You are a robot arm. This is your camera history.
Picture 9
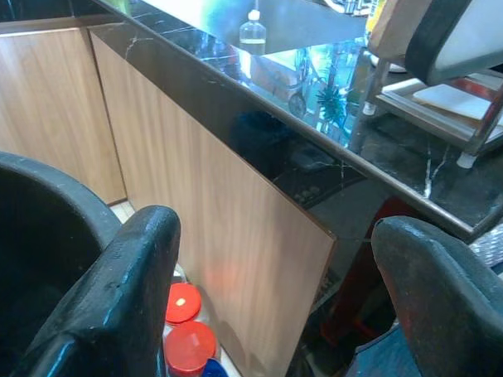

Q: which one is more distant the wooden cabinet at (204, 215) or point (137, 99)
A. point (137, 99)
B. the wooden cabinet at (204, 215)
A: A.
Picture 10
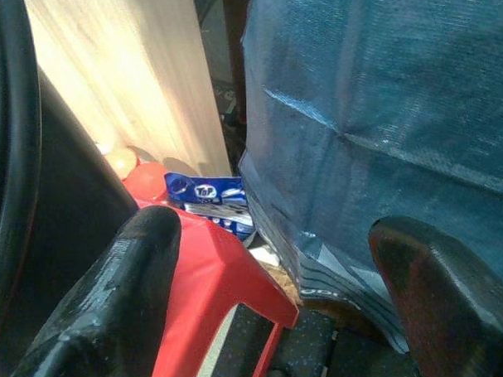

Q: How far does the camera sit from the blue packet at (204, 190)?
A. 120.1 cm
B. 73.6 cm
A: B.
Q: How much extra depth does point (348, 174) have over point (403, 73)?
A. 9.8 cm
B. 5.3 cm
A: A.
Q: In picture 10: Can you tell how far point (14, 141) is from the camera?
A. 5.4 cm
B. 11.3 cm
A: B.
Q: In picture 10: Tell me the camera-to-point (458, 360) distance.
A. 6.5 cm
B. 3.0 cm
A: A.
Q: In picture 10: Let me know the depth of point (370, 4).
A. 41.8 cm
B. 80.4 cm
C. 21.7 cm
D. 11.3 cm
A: C.
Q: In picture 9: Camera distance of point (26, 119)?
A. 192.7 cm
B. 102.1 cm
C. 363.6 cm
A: B.
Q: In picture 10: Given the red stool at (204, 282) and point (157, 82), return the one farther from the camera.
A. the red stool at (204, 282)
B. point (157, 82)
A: B.
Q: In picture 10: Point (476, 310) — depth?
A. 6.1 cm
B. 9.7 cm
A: A.
